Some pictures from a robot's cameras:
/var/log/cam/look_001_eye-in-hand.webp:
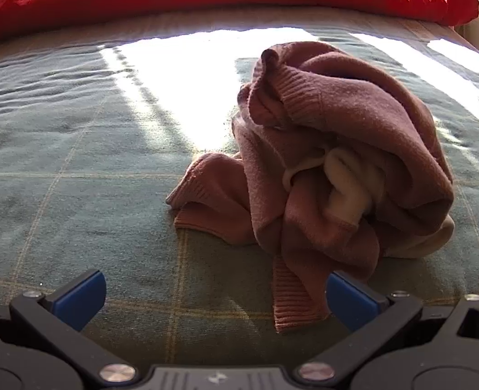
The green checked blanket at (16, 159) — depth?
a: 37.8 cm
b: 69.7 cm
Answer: a
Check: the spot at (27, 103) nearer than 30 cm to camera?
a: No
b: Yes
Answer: a
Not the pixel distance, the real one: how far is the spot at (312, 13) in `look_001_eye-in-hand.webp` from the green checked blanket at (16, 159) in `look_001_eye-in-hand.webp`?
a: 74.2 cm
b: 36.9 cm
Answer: a
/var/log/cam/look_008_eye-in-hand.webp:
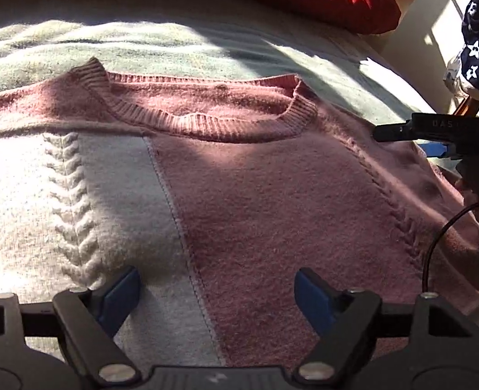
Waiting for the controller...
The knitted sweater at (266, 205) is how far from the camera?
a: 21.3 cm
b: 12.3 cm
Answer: a
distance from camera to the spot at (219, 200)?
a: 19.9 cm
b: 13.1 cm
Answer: a
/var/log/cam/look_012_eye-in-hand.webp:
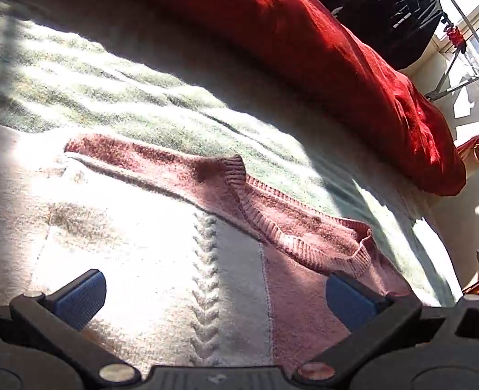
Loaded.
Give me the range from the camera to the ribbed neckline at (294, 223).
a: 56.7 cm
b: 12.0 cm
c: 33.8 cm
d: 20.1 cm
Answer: c
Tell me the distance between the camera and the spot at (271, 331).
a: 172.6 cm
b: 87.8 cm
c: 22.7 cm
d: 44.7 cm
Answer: c
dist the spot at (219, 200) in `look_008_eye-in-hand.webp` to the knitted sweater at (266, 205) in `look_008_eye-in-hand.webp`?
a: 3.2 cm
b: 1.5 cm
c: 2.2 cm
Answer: a
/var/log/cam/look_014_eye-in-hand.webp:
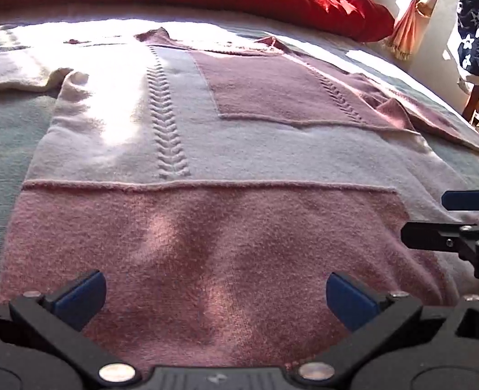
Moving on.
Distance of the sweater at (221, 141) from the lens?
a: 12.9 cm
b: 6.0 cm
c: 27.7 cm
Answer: c
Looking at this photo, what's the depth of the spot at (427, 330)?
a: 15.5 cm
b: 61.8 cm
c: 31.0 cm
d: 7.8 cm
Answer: d
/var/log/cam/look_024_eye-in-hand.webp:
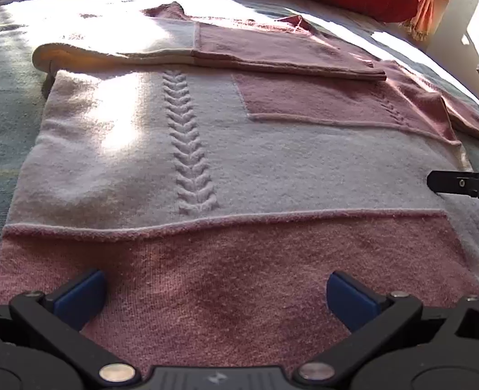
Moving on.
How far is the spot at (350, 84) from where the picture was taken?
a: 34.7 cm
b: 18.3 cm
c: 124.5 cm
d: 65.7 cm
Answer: a
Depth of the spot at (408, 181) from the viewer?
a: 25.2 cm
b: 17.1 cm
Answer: a
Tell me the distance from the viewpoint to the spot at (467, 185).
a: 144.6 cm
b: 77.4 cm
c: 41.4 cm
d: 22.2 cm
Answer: d
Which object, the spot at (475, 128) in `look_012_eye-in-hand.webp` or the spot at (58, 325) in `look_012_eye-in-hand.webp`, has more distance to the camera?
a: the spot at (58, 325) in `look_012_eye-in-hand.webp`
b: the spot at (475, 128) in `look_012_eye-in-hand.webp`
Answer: b
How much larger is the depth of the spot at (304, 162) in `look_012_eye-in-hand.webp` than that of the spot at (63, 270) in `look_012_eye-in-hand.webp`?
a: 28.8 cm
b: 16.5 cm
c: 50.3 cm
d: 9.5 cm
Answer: a
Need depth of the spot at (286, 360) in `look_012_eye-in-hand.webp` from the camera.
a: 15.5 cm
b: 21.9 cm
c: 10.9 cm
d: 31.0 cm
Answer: b
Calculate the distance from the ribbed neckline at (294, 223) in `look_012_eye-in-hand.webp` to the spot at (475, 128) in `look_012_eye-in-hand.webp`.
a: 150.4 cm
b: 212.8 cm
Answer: b
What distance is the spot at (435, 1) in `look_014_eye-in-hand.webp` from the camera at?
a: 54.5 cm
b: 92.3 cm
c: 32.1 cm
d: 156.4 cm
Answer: d
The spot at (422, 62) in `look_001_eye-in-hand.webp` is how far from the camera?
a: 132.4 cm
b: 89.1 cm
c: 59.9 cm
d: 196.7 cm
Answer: c
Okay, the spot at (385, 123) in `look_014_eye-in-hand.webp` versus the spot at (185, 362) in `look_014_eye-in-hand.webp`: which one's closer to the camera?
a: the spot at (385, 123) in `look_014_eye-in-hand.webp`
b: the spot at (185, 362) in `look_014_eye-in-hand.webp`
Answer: b
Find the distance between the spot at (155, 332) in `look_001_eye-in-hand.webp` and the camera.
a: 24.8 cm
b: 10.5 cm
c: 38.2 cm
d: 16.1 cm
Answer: a
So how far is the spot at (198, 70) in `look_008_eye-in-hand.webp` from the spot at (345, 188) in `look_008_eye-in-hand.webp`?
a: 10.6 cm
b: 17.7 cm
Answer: b
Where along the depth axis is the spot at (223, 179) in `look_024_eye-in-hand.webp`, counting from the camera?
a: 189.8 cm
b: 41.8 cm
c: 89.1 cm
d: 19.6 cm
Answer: d
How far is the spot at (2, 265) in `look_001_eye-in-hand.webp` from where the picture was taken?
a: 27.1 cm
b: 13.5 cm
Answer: a
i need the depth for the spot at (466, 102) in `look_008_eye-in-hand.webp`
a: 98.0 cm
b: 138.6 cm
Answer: a
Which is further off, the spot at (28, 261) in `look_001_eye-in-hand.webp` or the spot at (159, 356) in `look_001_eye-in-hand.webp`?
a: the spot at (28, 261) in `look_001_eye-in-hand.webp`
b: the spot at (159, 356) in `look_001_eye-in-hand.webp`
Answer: a
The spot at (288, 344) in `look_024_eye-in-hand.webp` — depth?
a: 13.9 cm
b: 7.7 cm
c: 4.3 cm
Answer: a
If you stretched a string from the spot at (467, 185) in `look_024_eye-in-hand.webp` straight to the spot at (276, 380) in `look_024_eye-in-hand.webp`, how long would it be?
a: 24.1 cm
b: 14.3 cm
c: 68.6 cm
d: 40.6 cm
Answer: a
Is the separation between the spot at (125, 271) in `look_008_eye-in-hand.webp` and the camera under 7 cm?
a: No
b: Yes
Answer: a
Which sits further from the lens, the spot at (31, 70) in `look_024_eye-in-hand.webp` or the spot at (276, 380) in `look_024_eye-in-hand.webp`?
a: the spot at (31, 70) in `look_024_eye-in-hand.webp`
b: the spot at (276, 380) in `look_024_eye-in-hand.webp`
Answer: a
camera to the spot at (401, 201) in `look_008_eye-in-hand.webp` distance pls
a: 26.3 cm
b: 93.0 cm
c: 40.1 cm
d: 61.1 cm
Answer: a
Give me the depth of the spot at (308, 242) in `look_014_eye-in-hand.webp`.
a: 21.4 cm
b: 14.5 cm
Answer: a
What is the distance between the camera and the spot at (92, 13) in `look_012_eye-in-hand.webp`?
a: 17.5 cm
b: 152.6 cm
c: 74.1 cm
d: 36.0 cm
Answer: d
